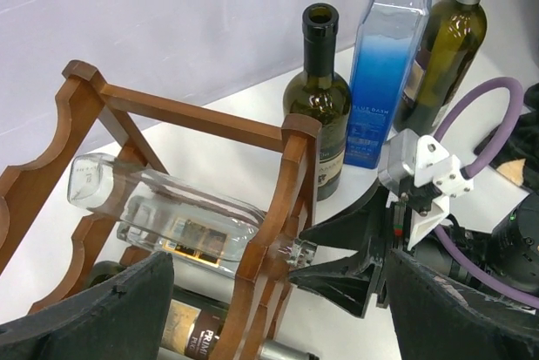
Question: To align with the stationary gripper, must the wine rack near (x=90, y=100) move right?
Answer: yes

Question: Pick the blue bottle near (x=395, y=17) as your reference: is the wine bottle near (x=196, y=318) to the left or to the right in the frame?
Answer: left

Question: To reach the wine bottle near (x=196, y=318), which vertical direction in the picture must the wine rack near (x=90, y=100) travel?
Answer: down

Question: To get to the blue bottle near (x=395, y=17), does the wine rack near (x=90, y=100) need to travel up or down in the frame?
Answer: up

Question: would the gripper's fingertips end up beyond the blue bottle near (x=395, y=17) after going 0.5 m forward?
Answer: yes

